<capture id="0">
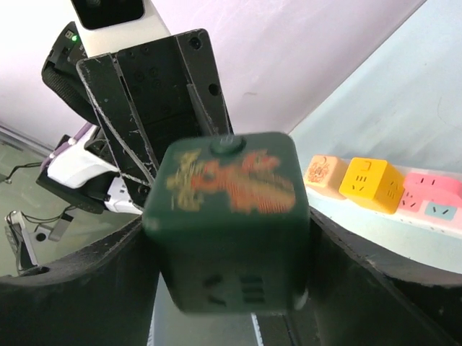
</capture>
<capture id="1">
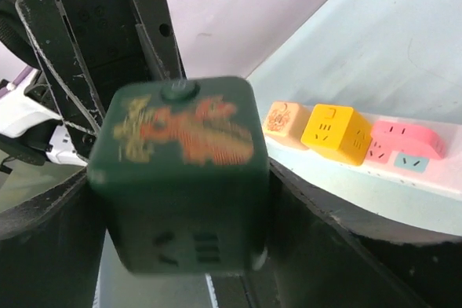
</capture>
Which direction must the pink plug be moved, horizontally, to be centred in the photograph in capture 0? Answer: left
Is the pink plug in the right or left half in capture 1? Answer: right
